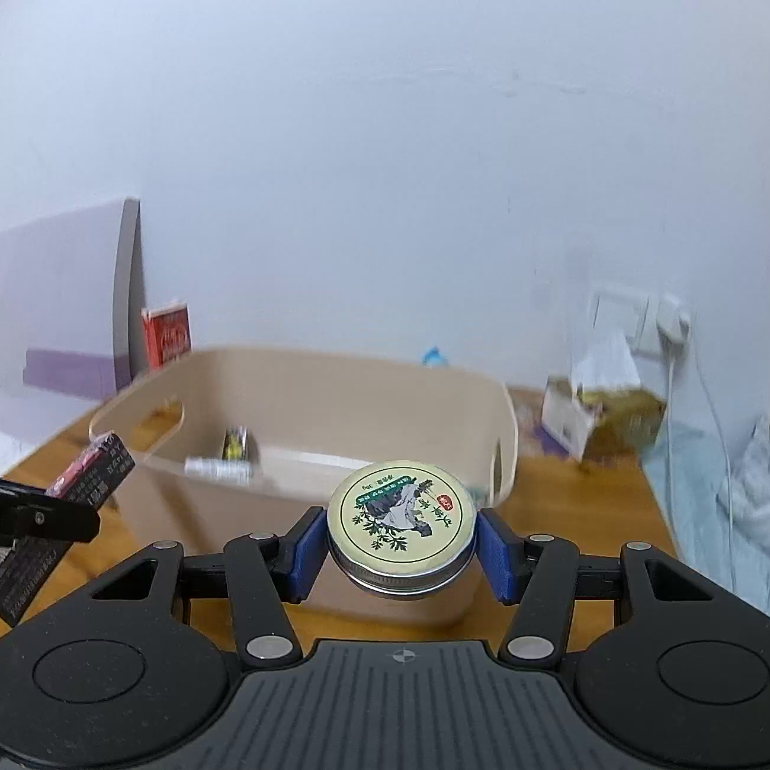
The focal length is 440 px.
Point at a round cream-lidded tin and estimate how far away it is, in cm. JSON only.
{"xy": [401, 522], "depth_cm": 13.2}
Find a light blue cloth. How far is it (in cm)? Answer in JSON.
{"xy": [701, 509], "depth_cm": 49.1}
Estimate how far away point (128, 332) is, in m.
0.745
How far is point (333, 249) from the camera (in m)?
0.632
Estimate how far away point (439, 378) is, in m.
0.395
